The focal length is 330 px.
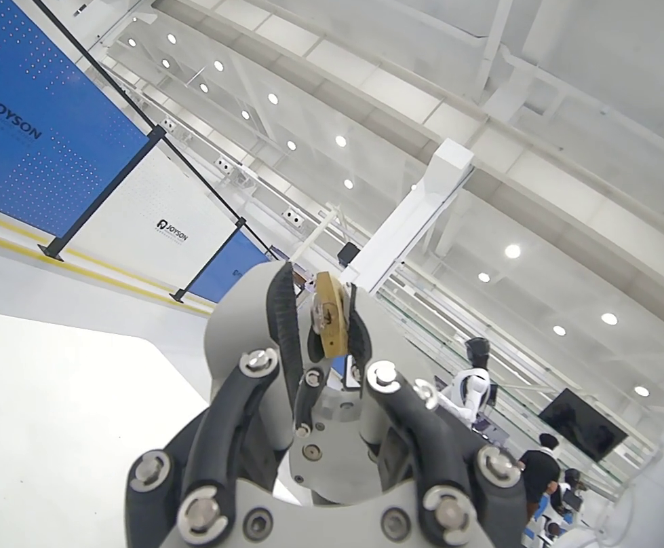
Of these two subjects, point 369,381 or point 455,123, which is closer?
point 369,381

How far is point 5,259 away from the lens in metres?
1.714

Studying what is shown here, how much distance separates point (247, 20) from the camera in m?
6.833

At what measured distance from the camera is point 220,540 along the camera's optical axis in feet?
0.200

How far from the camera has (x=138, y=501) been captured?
74 millimetres

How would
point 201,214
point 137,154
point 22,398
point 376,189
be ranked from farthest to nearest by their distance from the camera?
point 376,189 → point 201,214 → point 137,154 → point 22,398

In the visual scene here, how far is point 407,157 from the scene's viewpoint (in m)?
6.526

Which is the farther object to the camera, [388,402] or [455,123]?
[455,123]

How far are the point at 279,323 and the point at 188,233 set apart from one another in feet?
10.810

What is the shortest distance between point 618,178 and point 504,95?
7.412ft

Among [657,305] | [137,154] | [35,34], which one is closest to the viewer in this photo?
[35,34]

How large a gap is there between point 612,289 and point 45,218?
7513 mm

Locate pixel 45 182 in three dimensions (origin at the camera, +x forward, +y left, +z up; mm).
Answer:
(1930, 1730, 558)

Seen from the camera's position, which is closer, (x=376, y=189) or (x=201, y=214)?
(x=201, y=214)

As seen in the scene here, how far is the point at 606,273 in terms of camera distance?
5.346 m

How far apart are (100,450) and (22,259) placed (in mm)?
2172

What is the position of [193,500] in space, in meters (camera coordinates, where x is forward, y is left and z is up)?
(0.067, 0.031, -0.050)

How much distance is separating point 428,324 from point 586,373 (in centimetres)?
348.4

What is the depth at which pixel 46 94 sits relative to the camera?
1687 mm

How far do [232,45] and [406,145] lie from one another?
433.9 cm

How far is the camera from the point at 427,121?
602.8 cm

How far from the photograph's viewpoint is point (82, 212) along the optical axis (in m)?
2.211

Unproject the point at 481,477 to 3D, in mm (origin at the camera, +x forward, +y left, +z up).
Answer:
(76, -37, -51)
